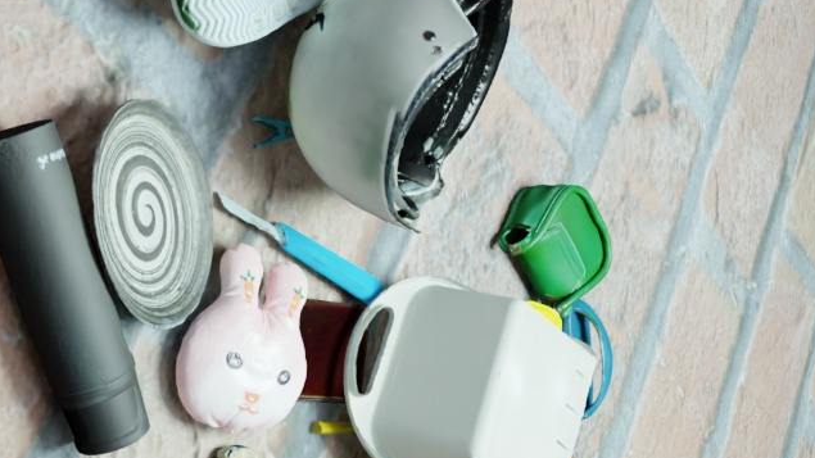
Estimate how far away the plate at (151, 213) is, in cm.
91.9
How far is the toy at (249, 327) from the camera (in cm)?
100.1
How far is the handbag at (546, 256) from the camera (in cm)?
131.8
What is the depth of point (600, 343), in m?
1.333
